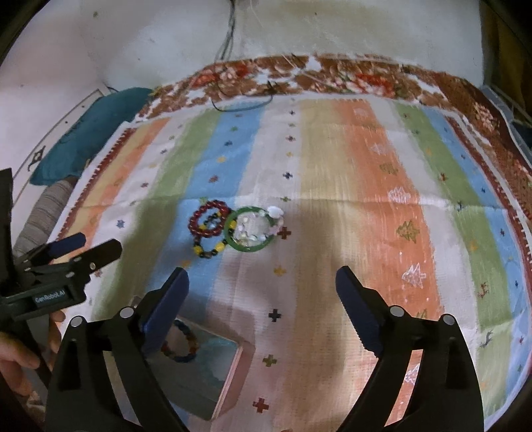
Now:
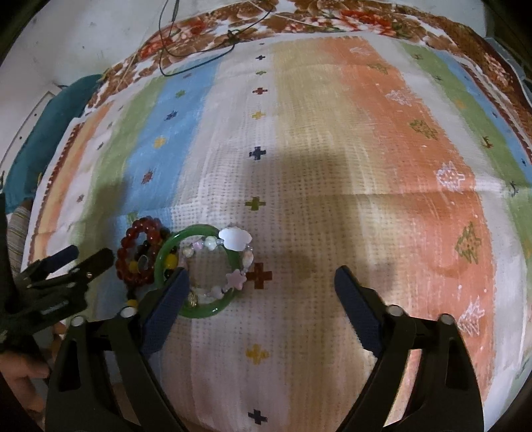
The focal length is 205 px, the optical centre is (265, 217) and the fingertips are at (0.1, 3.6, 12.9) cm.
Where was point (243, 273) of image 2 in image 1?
[277, 229]
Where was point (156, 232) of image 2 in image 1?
[226, 208]
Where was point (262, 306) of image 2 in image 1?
[284, 247]
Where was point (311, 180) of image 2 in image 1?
[315, 191]
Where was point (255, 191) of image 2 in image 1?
[285, 193]
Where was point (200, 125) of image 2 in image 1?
[251, 154]
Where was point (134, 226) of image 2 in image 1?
[206, 204]
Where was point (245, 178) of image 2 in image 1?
[281, 187]
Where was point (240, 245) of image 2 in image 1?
[277, 215]
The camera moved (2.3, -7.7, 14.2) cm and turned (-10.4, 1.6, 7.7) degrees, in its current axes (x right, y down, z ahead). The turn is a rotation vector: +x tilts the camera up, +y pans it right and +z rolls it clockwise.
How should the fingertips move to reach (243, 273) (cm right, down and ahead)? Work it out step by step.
In image 1: (277, 229)
Lens distortion: small
Corrected for the turn = (277, 229) rotated by (10.4, -1.6, -7.7) degrees = (270, 190)
Shift in y = 190 − 273 = -83 px
Pixels from centre = 190 − 217 = -27 px
Depth = (focal length × move down − pixels from centre × move ahead) ÷ shift = (205 × (-7.7) − (-27) × 14.2) ÷ (-83) = (-1578.5 − (-383.4)) ÷ (-83) = -1195.1 ÷ (-83) = 14.4 cm
Right of the camera = (x − centre x) × depth ÷ focal length = (243 − 265) × 14.4 ÷ 205 = -1.5 cm
Down from the camera = (y − centre y) × depth ÷ focal length = (273 − 217) × 14.4 ÷ 205 = 3.9 cm
Offset = (right, down, depth) − fingertips = (-1.5, 3.9, 14.4) − (0.1, 3.6, 12.9) = (-1.6, 0.3, 1.5) cm
Between the fingers? maybe
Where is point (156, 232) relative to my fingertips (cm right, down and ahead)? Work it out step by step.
In image 1: (226, 208)
Lens distortion: too large to triangulate
Estimated depth ≈ 17.0 cm
Right of the camera ≈ -10.0 cm
Down from the camera ≈ 1.4 cm
Offset = (right, down, depth) − fingertips = (-10.0, 1.4, 17.0) − (0.1, 3.6, 12.9) = (-10.1, -2.2, 4.1) cm
Between the fingers? no
